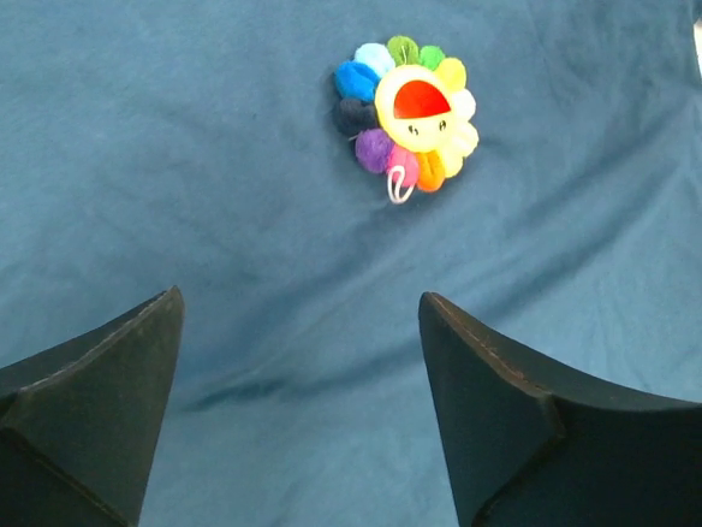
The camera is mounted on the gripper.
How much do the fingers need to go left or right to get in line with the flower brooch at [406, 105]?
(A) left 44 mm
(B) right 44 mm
B
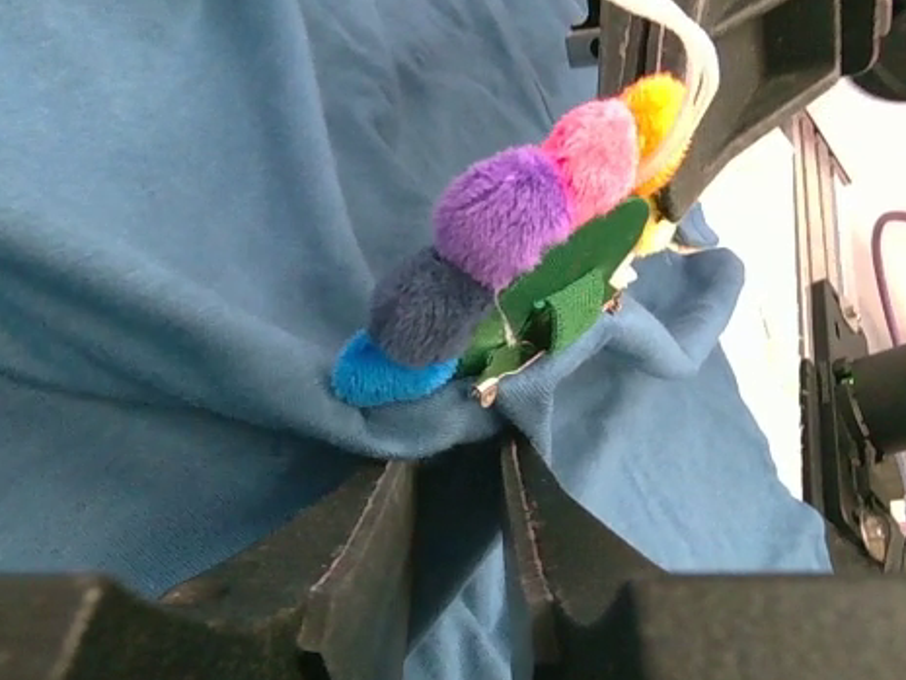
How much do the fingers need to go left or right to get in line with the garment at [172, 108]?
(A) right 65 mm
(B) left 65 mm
B
